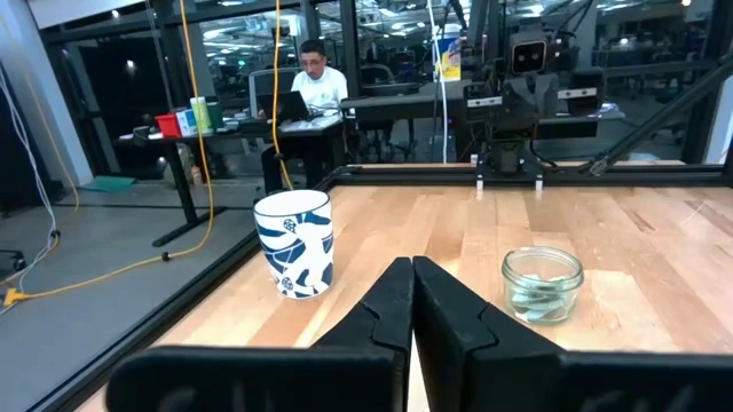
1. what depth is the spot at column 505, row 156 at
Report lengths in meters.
0.703 m.
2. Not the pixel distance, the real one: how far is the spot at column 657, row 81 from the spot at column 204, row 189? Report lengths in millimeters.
4404 mm.
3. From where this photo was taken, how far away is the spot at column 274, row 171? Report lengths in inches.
102.5 in.
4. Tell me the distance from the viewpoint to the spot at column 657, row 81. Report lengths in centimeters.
326.1 cm.
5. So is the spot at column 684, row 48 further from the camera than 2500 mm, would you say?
Yes.
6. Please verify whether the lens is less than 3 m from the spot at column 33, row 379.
Yes.
